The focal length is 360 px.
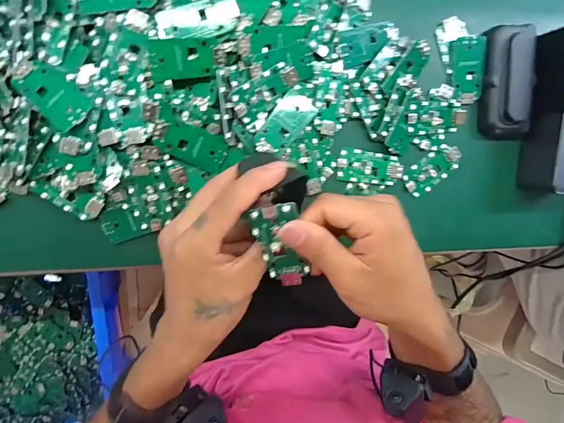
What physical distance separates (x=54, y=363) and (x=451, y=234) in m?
0.700

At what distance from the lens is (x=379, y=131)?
13.86 inches

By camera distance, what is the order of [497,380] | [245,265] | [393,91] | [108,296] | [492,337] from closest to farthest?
1. [245,265]
2. [393,91]
3. [108,296]
4. [492,337]
5. [497,380]

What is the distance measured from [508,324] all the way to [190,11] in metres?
0.803

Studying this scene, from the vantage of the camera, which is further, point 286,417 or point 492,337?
point 492,337

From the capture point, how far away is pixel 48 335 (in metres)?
0.658

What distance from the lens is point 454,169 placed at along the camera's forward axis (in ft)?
1.232

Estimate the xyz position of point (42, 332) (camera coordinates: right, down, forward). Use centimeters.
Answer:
(-43.2, 21.9, 65.5)

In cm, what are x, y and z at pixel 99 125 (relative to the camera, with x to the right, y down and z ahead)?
(-15.0, -7.1, 30.1)

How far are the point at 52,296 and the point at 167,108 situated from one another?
0.534m

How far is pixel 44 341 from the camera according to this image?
2.155 feet

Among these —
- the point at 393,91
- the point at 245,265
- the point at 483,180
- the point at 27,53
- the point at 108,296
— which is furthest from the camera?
the point at 108,296

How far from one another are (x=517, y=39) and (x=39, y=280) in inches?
31.01

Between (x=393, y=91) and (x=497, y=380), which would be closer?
(x=393, y=91)

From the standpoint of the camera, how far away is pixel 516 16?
0.407 metres

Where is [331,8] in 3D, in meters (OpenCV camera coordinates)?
(0.045, -0.185, 0.331)

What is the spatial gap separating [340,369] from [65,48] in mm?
420

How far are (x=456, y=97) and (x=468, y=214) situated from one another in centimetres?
12.3

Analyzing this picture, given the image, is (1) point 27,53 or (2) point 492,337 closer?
(1) point 27,53

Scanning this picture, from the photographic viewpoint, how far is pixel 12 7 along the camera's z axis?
0.288m

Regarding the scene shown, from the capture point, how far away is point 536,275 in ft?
1.987

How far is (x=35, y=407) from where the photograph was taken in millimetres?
665

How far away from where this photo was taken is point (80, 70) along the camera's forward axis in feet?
0.972
